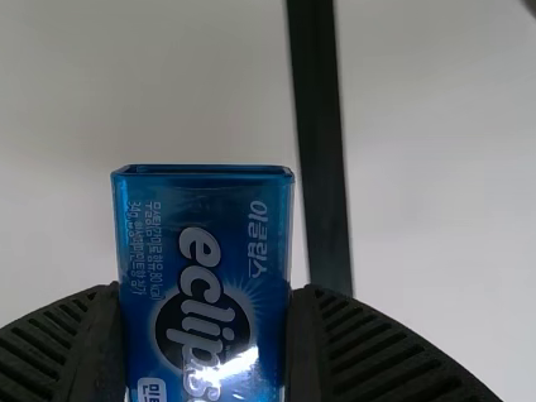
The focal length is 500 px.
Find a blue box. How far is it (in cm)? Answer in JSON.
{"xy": [204, 230], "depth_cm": 10.3}
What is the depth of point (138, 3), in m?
0.187
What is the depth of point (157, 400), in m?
0.113
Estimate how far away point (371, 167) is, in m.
0.197
